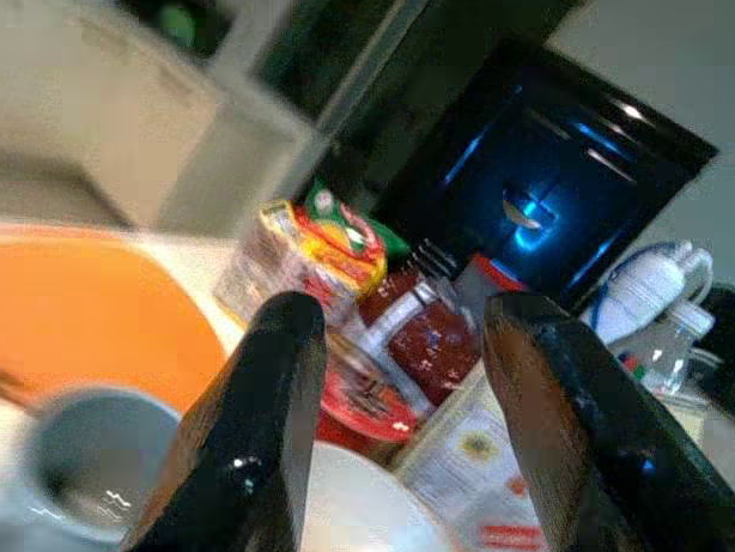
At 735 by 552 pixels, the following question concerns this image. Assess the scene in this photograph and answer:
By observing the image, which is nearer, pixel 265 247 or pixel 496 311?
pixel 496 311

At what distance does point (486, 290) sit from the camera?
51.2 centimetres

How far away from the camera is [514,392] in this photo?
0.088 meters

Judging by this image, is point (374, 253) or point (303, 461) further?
point (374, 253)

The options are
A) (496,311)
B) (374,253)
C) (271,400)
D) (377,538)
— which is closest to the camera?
(271,400)

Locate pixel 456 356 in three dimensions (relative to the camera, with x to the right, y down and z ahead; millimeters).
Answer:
(82, 73, 444)

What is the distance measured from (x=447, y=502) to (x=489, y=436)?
0.059 metres

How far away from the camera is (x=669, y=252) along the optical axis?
555 millimetres

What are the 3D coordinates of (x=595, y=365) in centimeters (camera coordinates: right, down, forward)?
(3.2, 1.3, 6.8)

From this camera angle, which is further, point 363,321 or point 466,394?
point 363,321

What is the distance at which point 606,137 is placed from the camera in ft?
1.919

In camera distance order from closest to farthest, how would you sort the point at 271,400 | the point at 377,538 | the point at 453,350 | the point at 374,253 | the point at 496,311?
the point at 271,400, the point at 496,311, the point at 377,538, the point at 453,350, the point at 374,253

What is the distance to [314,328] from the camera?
86mm

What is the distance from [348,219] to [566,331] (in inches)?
21.06

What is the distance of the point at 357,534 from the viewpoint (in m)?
0.312

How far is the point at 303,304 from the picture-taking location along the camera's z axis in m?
0.092

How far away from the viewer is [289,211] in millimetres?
542

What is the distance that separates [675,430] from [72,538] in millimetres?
208

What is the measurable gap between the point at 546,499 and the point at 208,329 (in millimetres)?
434

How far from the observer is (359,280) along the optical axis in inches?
19.64

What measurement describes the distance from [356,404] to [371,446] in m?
0.035

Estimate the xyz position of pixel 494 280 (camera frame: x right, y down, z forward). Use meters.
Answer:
(0.136, 0.005, 0.517)

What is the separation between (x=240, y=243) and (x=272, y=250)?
0.042 metres
